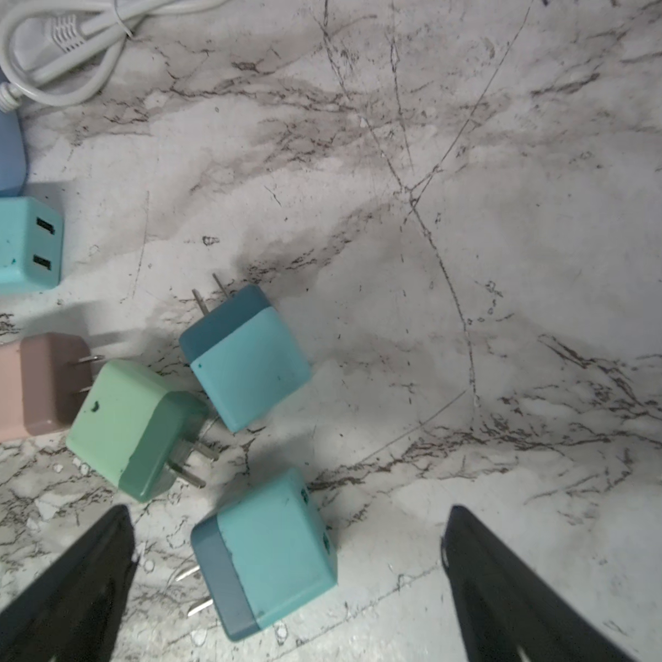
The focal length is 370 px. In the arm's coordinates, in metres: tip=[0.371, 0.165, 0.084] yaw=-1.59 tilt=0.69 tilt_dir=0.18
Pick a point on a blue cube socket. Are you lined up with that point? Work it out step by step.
Blue cube socket: pixel (265, 553)
Where the gripper would land if lowered straight down: (311, 478)
Error right in the image: about -0.016 m
Error up in the image: about -0.021 m
Image right, in the arm's axes = (cos(yaw), sin(yaw)) = (cos(-1.59), sin(-1.59)) = (-0.019, -1.000)
Image up, in the arm's axes = (-sin(yaw), cos(yaw)) = (1.000, -0.019)
Move = error right * image right + error up * image up = -0.016 * (-0.019, -1.000) + (-0.021) * (1.000, -0.019) = (-0.021, 0.016) m
Target = tip + move = (0.371, 0.165) + (-0.021, 0.016) = (0.350, 0.181) m
Distance to move = sqrt((-0.021)^2 + 0.016^2) = 0.026 m
Lined up (within 0.02 m)? 0.026 >= 0.02, so no
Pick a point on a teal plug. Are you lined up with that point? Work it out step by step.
Teal plug: pixel (0, 251)
Where the gripper would land if lowered straight down: (311, 478)
Error right in the image: about -0.143 m
Error up in the image: about 0.094 m
Image right, in the arm's axes = (cos(yaw), sin(yaw)) = (cos(-1.59), sin(-1.59)) = (-0.019, -1.000)
Image up, in the arm's axes = (-sin(yaw), cos(yaw)) = (1.000, -0.019)
Move = error right * image right + error up * image up = -0.143 * (-0.019, -1.000) + 0.094 * (1.000, -0.019) = (0.097, 0.141) m
Target = tip + move = (0.371, 0.165) + (0.097, 0.141) = (0.468, 0.306) m
Distance to move = sqrt(0.097^2 + 0.141^2) = 0.171 m
Lined up (within 0.02 m)? 0.171 >= 0.02, so no
